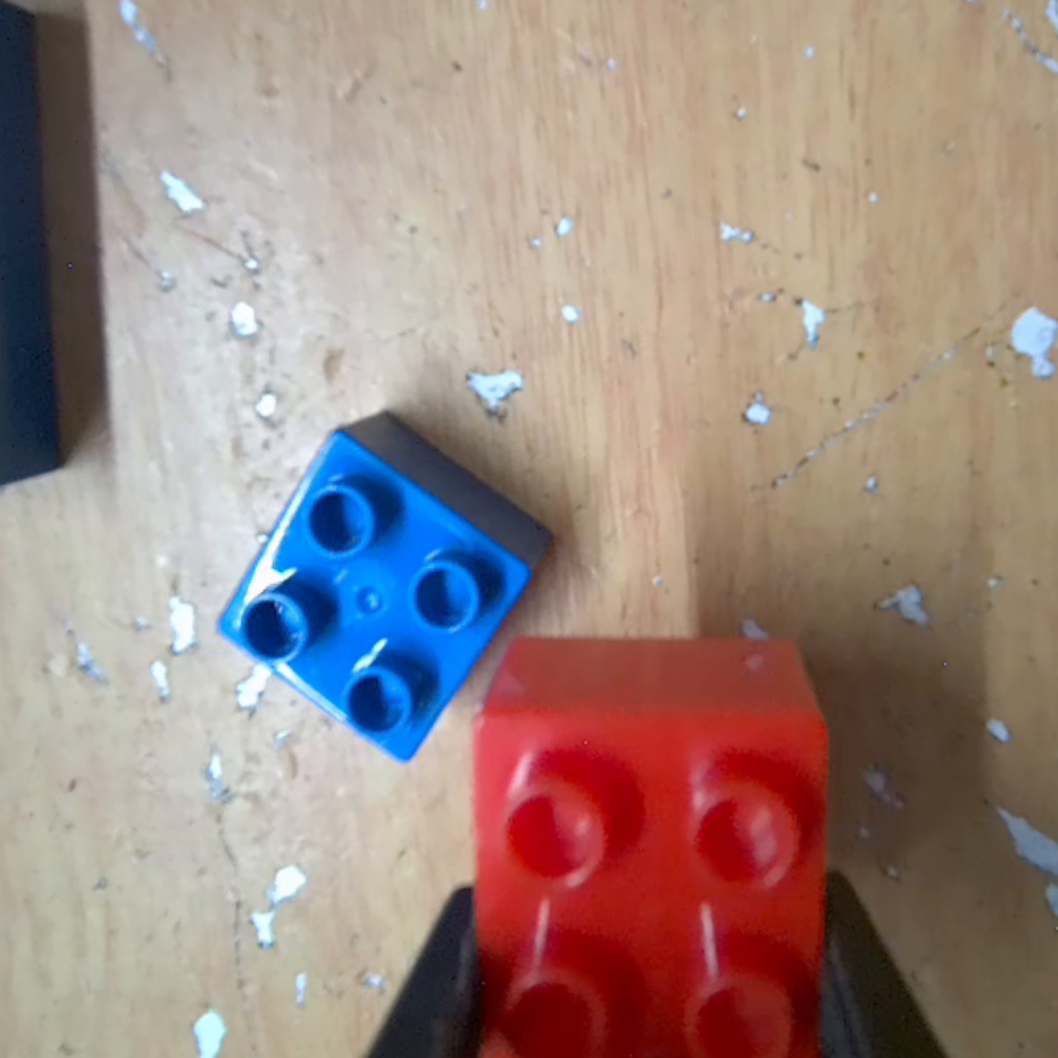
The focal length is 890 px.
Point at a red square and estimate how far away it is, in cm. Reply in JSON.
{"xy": [650, 748], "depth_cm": 7.6}
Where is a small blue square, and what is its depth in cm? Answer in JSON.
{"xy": [385, 583], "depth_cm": 11.6}
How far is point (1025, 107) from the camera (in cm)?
12.3
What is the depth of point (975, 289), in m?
0.126
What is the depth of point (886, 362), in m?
0.128
